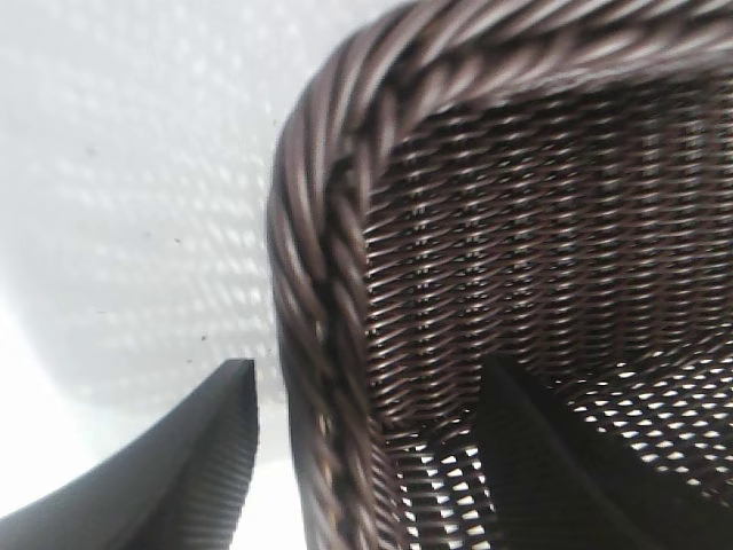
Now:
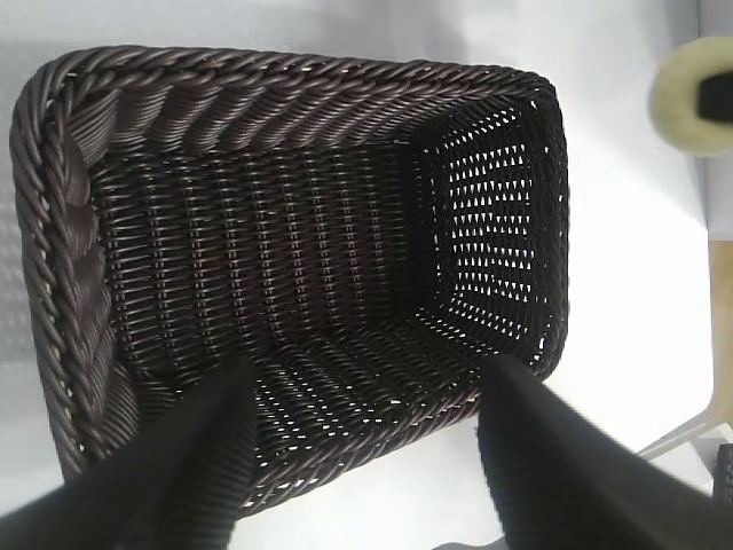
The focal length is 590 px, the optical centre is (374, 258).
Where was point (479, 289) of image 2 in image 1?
out of view
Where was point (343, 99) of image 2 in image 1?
out of view
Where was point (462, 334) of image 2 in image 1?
out of view
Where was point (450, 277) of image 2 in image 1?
out of view
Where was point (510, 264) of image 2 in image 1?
out of view
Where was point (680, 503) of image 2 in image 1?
on the gripper
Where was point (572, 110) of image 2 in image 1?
out of view
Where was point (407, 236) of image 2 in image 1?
out of view
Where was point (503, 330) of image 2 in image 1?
out of view
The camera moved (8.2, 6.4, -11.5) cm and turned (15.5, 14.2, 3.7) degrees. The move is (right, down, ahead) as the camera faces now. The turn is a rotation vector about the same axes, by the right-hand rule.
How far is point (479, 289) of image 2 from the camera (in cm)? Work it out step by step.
Same point in image 1: out of view, so can't triangulate
Depth by eye ≈ 40.7 cm
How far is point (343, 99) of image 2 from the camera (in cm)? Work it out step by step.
Same point in image 1: out of view, so can't triangulate
Depth by eye ≈ 28.6 cm
